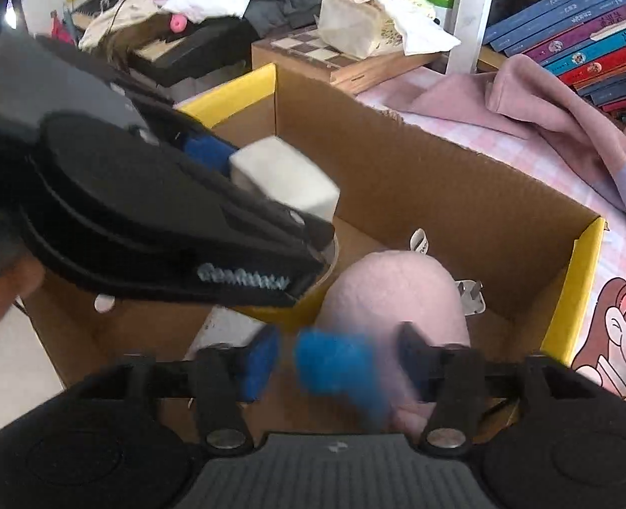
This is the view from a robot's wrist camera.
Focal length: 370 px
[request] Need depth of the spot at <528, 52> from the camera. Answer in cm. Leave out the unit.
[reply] 43.4
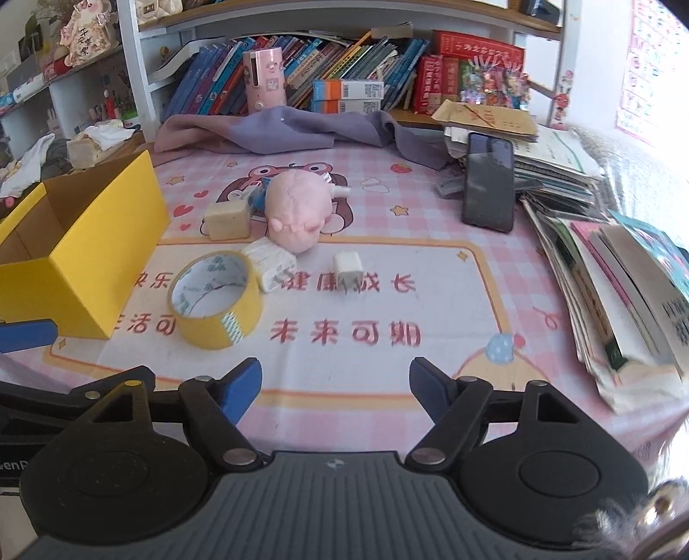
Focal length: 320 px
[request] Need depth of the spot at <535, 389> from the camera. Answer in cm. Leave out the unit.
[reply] 7.8
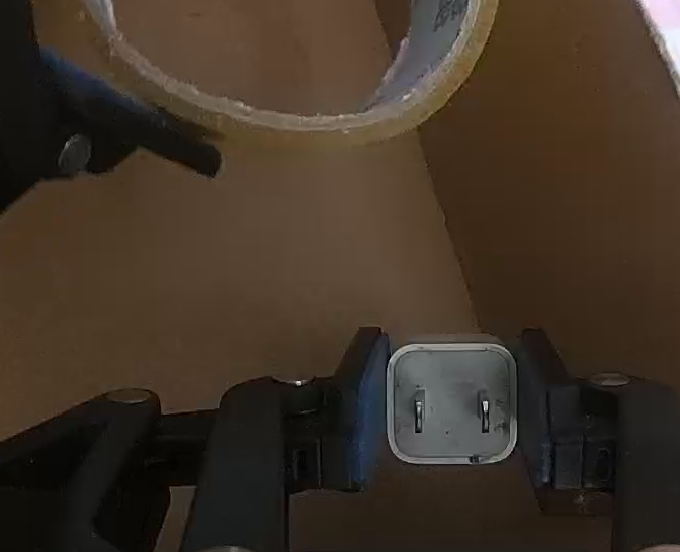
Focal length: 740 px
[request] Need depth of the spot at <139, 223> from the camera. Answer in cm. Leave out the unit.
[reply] 20.8
